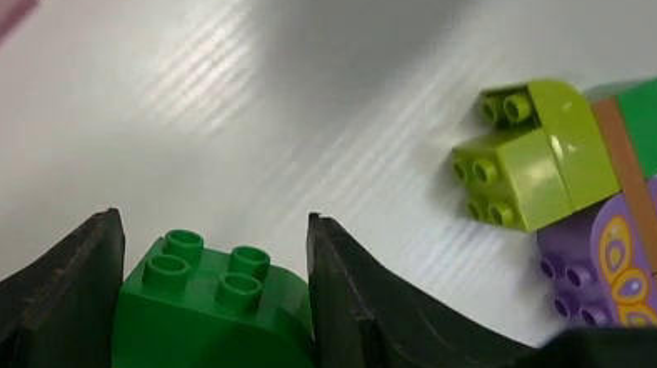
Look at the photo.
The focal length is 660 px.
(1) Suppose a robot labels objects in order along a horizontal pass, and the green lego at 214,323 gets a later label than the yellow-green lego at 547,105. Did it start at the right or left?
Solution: right
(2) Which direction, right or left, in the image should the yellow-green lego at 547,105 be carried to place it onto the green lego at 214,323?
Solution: left
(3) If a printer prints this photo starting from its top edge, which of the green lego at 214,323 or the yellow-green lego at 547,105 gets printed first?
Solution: the yellow-green lego
